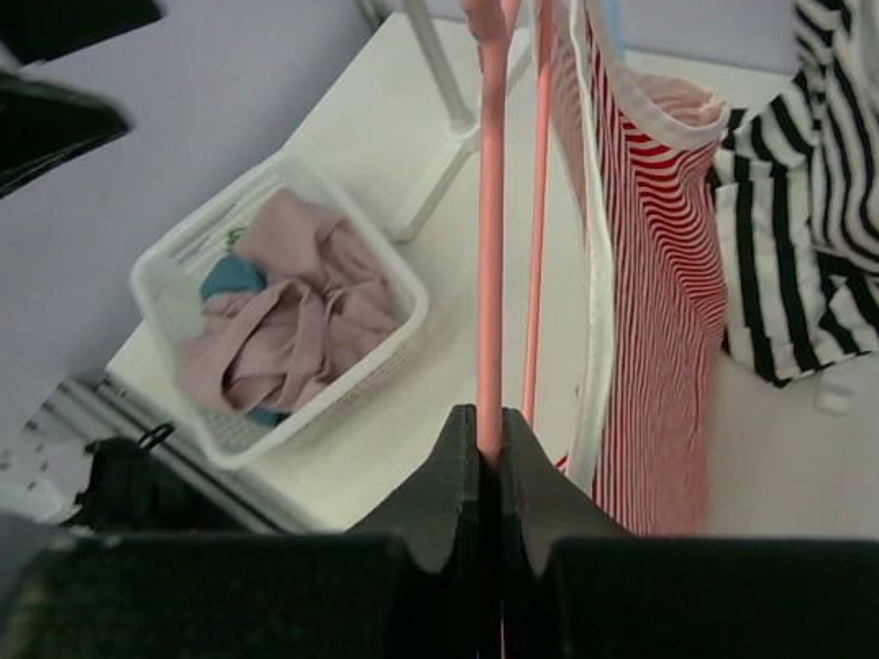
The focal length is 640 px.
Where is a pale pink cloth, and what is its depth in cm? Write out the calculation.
Location: (274, 345)
Edge pixels: (245, 412), (350, 223)
Size in pixels = √((350 − 245)² + (412 − 223)²) = 216 px
Actual size ≈ 22.9 cm
Distance from the camera = focal length × actual size / size in pixels = 640 × 22.9 / 216 = 67.9 cm
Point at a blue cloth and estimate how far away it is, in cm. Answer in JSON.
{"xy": [232, 274], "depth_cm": 69.1}
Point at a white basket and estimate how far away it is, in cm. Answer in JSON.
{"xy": [169, 274], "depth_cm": 78.4}
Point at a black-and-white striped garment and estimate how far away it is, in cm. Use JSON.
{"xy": [843, 184], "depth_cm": 53.3}
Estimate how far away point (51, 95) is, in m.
0.216
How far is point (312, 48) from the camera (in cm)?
100.2
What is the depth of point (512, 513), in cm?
8.3
